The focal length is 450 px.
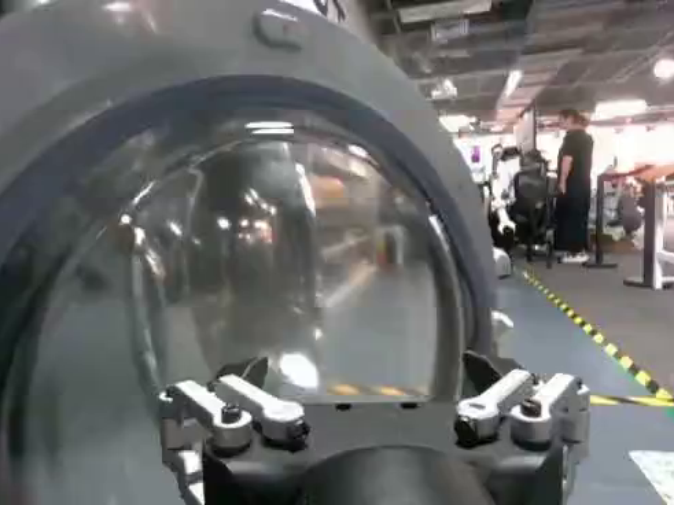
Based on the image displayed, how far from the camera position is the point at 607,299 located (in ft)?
11.035

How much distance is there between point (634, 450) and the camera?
1.223 meters

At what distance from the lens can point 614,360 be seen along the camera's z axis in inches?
78.55

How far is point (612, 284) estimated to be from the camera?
397.4 cm

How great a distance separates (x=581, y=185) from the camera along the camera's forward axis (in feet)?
17.059

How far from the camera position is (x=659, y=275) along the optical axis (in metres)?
3.614

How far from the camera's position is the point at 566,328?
258.7 centimetres

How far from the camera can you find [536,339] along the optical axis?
2407 mm

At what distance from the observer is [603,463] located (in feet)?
3.863

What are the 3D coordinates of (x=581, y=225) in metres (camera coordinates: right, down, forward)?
(2.894, -0.315, 5.259)
